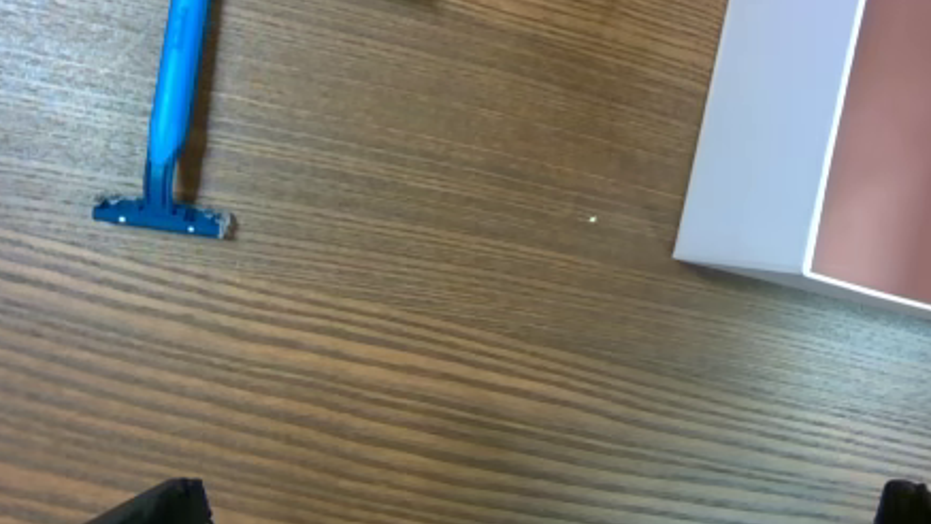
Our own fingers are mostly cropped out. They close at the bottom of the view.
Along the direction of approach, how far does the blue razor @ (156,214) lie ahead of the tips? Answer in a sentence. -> Along the tool axis, the blue razor @ (156,214) sits beyond the tool tip by 15.2 cm.
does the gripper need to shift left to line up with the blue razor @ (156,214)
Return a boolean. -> true
